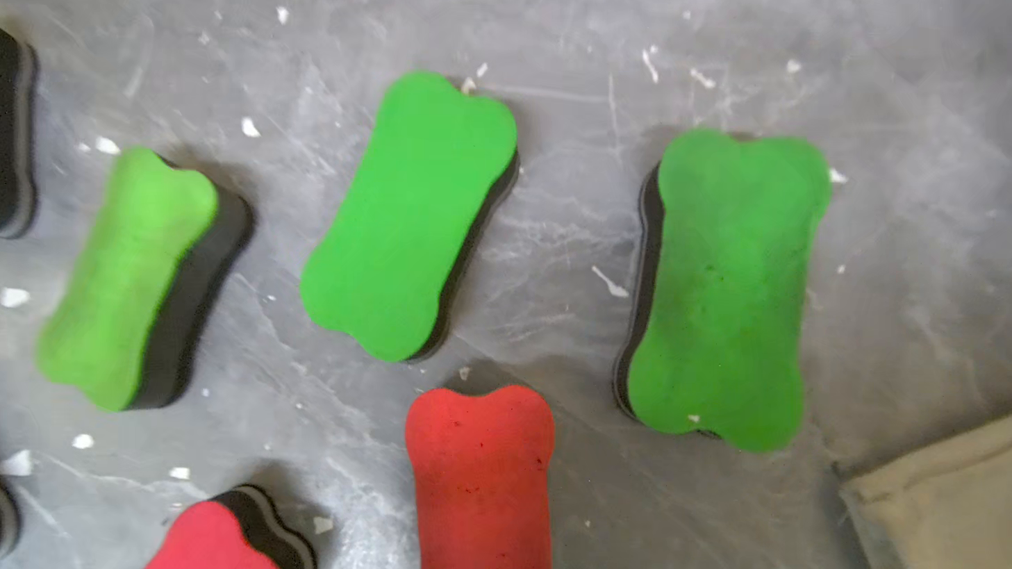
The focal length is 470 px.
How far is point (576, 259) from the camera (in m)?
0.138
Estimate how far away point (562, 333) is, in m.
0.137
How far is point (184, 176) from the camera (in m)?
0.136
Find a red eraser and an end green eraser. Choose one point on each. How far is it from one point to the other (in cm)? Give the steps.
Red eraser: pixel (478, 443), depth ≈ 11.9 cm
End green eraser: pixel (172, 229), depth ≈ 13.5 cm
Offset across the image ≈ 10.3 cm
Depth offset = 13.5 − 11.9 = 1.6 cm
Total distance = √(offset across the image² + depth offset²) = √(10.3² + 1.6²) = 10.4 cm
